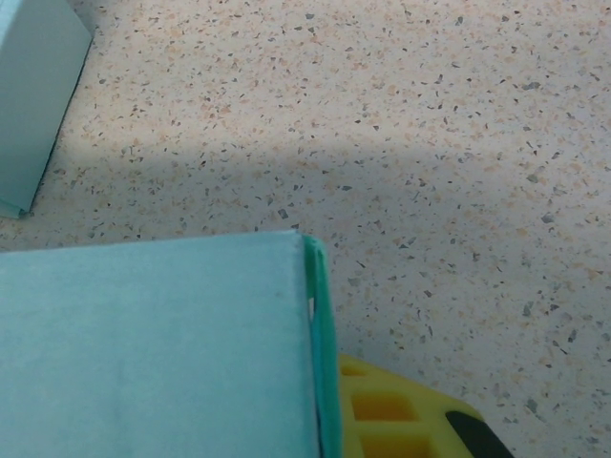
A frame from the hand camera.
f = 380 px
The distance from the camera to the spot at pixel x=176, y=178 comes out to 16.6 cm.
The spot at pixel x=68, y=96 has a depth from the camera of 18.5 cm.
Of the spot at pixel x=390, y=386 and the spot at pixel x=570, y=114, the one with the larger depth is the spot at pixel x=570, y=114.
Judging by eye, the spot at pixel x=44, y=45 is 16.7 cm from the camera.
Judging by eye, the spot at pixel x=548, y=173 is 14.8 cm from the camera.
